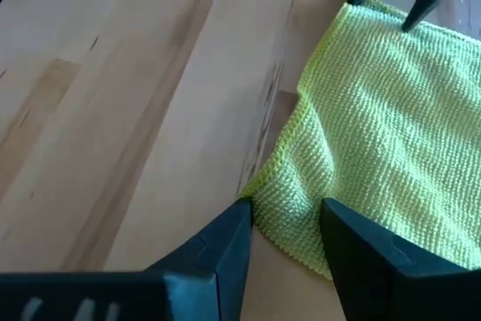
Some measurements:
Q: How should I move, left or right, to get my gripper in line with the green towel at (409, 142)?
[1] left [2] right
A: 2
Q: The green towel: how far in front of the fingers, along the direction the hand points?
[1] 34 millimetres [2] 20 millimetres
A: 2
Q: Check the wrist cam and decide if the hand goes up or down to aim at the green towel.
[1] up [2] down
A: 1
